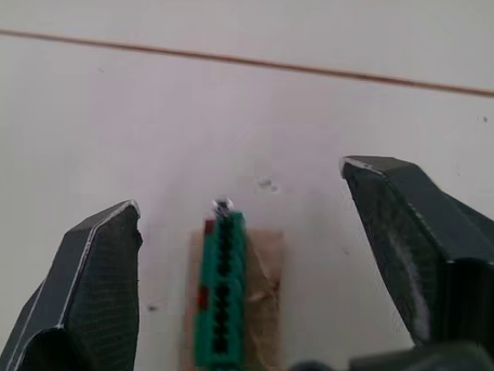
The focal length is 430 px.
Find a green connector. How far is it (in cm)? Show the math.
Position in the image: (222, 273)
Endpoints: (199, 293), (243, 295)
Size in the image = √((243 - 199)² + (295 - 293)²) = 44 px
True size ≈ 1.0 cm
Distance = focal length · true size / size in the image = 430 · 1.0 / 44 = 9.8 cm
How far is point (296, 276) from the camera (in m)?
0.109
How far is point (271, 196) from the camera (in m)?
0.128
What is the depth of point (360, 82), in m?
0.161
